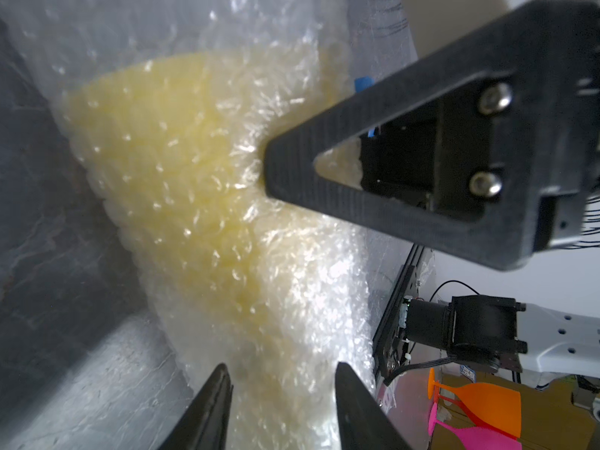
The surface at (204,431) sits six centimetres from the camera.
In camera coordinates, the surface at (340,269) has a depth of nine centimetres.
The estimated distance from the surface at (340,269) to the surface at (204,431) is six centimetres.
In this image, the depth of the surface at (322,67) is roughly seven centimetres.
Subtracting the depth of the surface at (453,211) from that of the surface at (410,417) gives forty-three centimetres.
